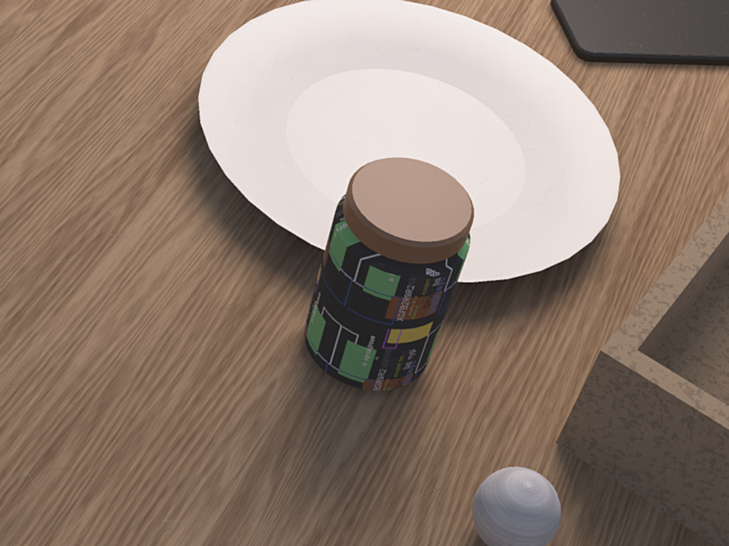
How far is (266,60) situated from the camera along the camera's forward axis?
0.931 meters

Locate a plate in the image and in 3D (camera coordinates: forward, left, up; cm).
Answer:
[414,101], at (94.8, -3.3, 11.1)

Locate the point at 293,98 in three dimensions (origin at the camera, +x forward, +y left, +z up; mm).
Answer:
(923, 45, 110)

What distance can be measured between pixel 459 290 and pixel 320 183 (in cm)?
10.7

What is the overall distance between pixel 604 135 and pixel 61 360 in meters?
0.386

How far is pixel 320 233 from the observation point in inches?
32.43

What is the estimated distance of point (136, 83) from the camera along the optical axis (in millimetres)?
909

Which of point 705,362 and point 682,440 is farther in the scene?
point 705,362

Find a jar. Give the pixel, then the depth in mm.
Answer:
(388,273), 705 mm

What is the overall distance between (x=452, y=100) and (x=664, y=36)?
19.5cm

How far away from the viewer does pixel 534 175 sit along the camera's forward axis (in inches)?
36.15

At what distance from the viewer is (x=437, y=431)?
2.503ft

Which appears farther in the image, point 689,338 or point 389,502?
point 689,338

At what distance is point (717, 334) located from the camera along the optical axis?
2.805 feet

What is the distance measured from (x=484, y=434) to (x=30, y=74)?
36.0 centimetres

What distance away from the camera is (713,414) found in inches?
27.87

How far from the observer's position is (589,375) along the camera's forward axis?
736 mm

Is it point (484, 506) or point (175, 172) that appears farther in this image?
point (175, 172)

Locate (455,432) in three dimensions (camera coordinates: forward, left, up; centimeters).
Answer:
(76.5, -4.7, -8.3)
